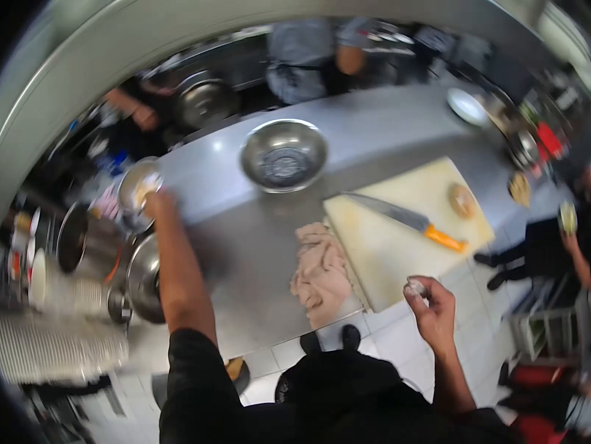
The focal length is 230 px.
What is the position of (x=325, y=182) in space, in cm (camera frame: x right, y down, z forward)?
(9.2, -12.2, 69.7)

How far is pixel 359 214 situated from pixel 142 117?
102.7 cm

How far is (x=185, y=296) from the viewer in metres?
0.302

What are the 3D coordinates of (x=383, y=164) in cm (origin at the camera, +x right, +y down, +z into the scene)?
(27.4, -18.0, 65.6)

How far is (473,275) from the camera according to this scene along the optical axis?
124.3 centimetres

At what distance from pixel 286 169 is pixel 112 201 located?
0.671 metres

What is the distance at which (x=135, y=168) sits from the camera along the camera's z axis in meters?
0.544

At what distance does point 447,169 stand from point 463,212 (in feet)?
0.553

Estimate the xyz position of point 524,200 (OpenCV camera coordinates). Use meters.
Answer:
(0.906, -0.091, 0.547)

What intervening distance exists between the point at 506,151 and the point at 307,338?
1.458 metres

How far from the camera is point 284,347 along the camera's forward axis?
120.4 cm

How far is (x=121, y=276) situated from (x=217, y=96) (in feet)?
3.681

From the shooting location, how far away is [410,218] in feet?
1.701

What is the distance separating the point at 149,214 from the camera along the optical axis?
42.7cm

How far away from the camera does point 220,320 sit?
491 millimetres

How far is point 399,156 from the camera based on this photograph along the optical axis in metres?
0.650

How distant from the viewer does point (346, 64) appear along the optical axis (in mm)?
591

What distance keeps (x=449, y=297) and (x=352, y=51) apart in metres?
0.704
